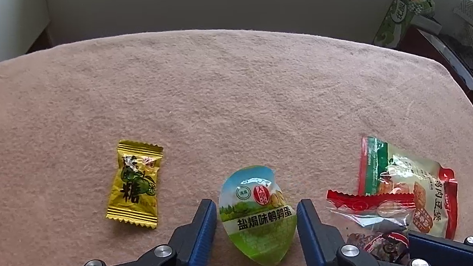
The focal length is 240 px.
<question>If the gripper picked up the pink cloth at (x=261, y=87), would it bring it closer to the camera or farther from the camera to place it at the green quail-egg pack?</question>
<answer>closer</answer>
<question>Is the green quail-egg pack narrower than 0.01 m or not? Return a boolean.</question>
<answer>False</answer>
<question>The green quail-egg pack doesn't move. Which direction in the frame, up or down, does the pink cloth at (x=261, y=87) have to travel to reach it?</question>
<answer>down</answer>
